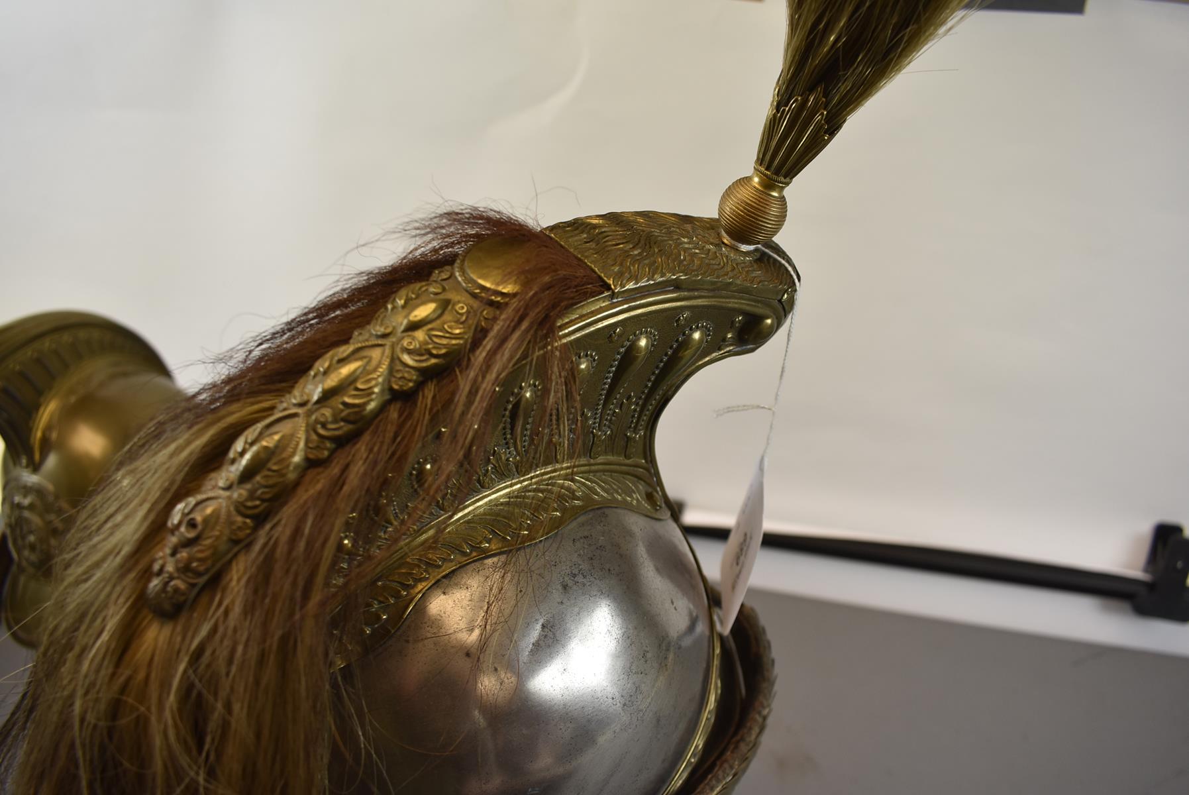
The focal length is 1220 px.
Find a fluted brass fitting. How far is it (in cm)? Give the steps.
Location: (752, 211)
Edge pixels: (731, 245), (771, 177)
Apparent size = sqrt((771 - 731)^2 + (245 - 177)^2) = 79 px
Actual size ≈ 2.7 cm
Distance from the camera = focal length * actual size / apparent size = 1220 * 2.7 / 79 = 41.7 cm
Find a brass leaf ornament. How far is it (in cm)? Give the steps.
Location: (315, 426)
Edge pixels: (148, 589), (472, 279)
Apparent size = sqrt((472 - 148)^2 + (589 - 279)^2) = 448 px
Actual size ≈ 13.5 cm
Distance from the camera = focal length * actual size / apparent size = 1220 * 13.5 / 448 = 36.8 cm
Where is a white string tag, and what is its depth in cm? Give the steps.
Location: (747, 517)
Edge pixels: (723, 633), (789, 317)
Apparent size = sqrt((789 - 723)^2 + (633 - 317)^2) = 323 px
Actual size ≈ 12.9 cm
Distance from the camera = focal length * actual size / apparent size = 1220 * 12.9 / 323 = 48.7 cm
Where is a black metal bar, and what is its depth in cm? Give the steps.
Location: (955, 564)
Edge pixels: (684, 525), (1148, 589)
Apparent size = sqrt((1148 - 684)^2 + (589 - 525)^2) = 468 px
Actual size ≈ 30.6 cm
Distance from the camera = focal length * actual size / apparent size = 1220 * 30.6 / 468 = 79.8 cm
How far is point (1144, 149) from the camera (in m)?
0.724
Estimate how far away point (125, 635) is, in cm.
37.5
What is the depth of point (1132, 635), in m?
0.771
